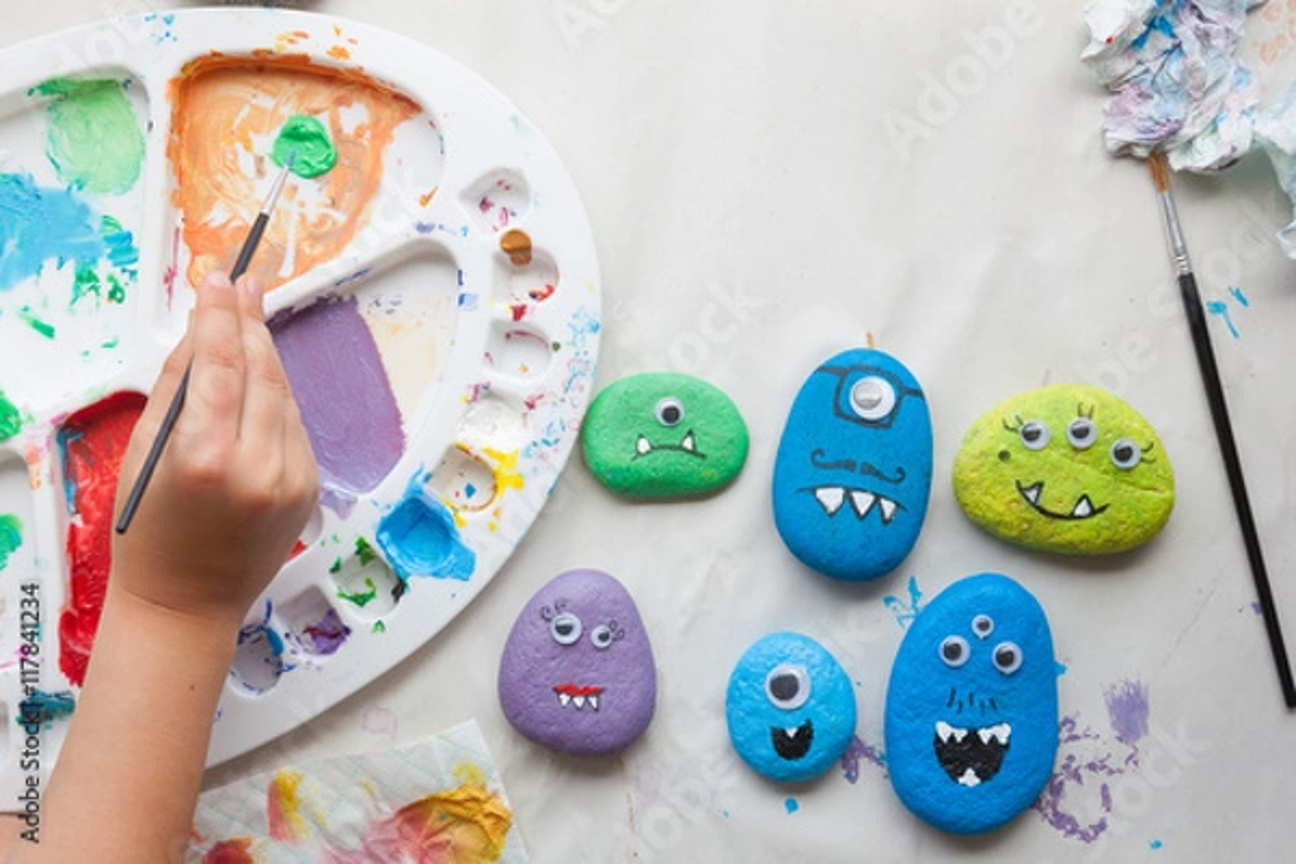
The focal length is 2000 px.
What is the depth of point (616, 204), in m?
0.638
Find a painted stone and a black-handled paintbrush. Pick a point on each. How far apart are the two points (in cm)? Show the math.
Painted stone: at (973, 707), depth ≈ 61.2 cm
Black-handled paintbrush: at (1221, 422), depth ≈ 62.9 cm
Difference across the image ≈ 11.9 cm
Depth difference = 62.9 − 61.2 = 1.7 cm
Distance = √(difference across the image² + depth difference²) = √(11.9² + 1.7²) = 12.0 cm
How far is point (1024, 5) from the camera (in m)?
0.642
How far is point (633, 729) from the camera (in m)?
0.616
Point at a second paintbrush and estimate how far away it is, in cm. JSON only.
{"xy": [186, 374], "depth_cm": 55.6}
